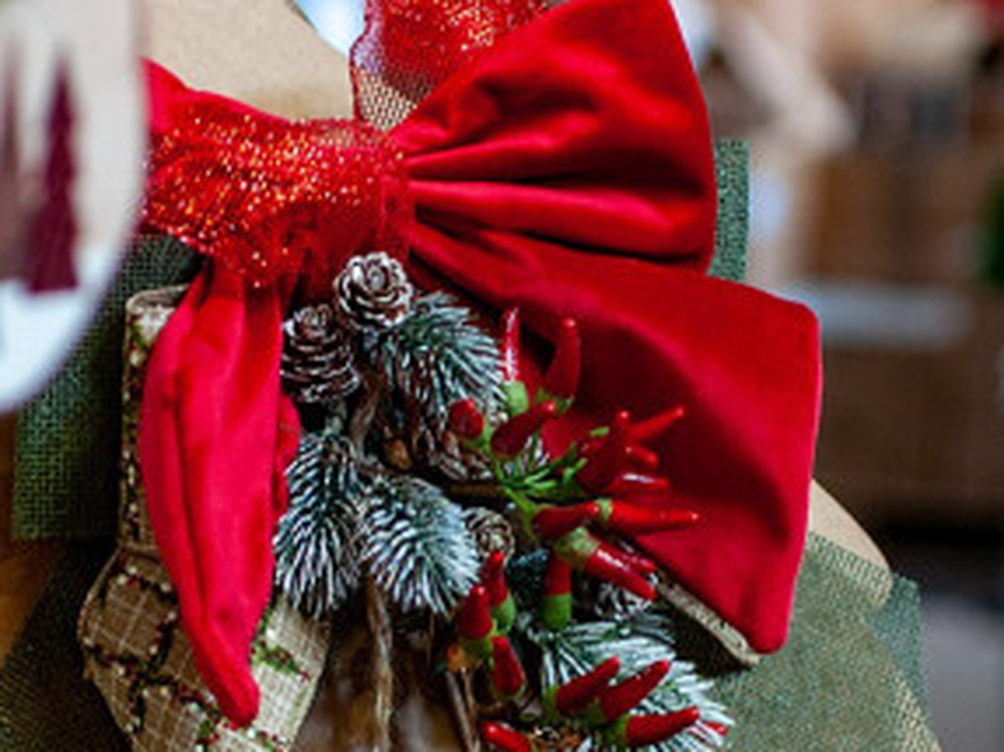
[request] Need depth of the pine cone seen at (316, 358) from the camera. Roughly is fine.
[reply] 934 millimetres, roughly.
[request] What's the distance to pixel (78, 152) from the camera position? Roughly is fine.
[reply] 779 millimetres.
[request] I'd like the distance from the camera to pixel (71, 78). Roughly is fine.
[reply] Looks like 774 millimetres.
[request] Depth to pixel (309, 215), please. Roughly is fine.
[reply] 934 millimetres or so.
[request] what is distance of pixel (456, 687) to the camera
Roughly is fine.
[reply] That's 967 millimetres.
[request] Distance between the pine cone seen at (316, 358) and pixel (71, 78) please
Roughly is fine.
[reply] They're about 177 millimetres apart.
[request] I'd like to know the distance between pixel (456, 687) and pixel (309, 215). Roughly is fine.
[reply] The distance is about 140 millimetres.
